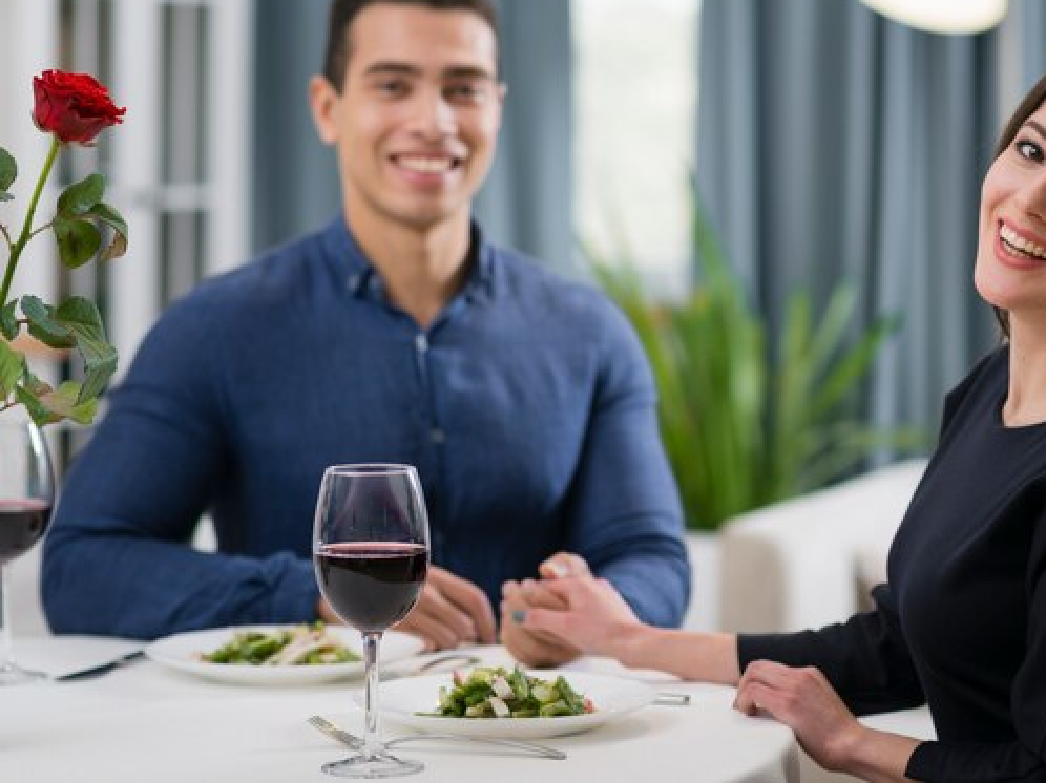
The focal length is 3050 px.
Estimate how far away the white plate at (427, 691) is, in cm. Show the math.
Opposite edges: (378, 705), (655, 702)
Real span across the view ≈ 20.1 cm
Apparent span = √((655 − 378)² + (705 − 702)²) = 277 px
Depth = focal length × real span ÷ apparent span = 3050 × 20.1 ÷ 277 = 221.3 cm
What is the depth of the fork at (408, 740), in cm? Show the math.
Opposite edges: (311, 725), (566, 758)
Real span across the view ≈ 17.9 cm
Apparent span = √((566 − 311)² + (758 − 725)²) = 257 px
Depth = focal length × real span ÷ apparent span = 3050 × 17.9 ÷ 257 = 212.4 cm
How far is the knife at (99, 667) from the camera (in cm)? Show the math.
Opposite edges: (56, 682), (145, 652)
Real span across the view ≈ 7.4 cm
Apparent span = √((145 − 56)² + (682 − 652)²) = 94 px
Depth = focal length × real span ÷ apparent span = 3050 × 7.4 ÷ 94 = 240.1 cm
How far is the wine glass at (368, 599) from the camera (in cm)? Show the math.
Opposite edges: (370, 463), (370, 778)
Real span across the view ≈ 21.3 cm
Apparent span = 778 − 463 = 315 px
Depth = focal length × real span ÷ apparent span = 3050 × 21.3 ÷ 315 = 206.2 cm
